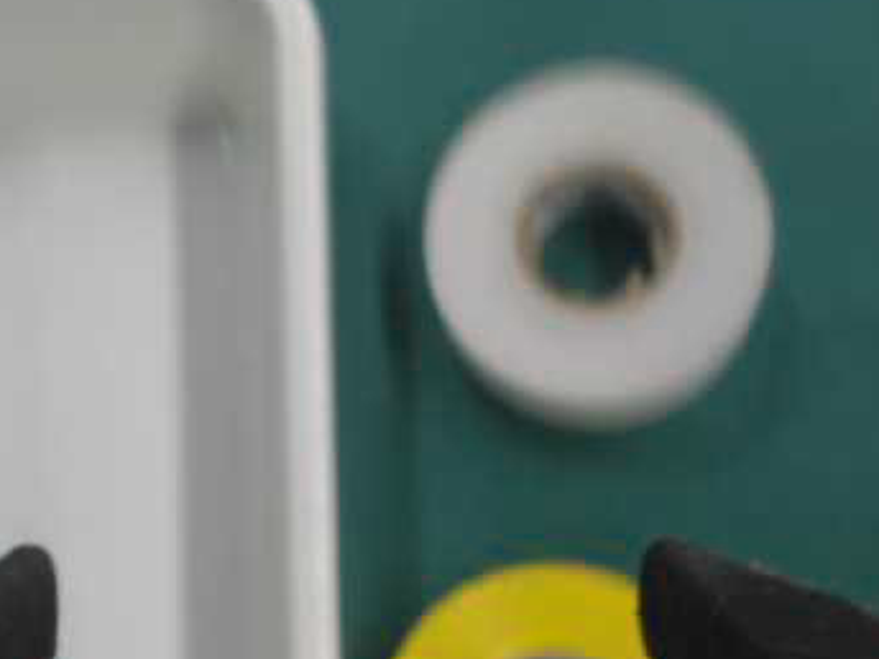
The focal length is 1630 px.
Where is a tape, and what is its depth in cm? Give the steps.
Location: (614, 136)
Edge pixels: (473, 368), (722, 119)
Size in pixels = √((722 - 473)² + (368 - 119)²) = 352 px
Physical size ≈ 8.1 cm
Depth = focal length × physical size / size in pixels = 1630 × 8.1 / 352 = 37.5 cm
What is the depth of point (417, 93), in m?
0.402
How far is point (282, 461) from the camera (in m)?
0.356
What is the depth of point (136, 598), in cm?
38.4
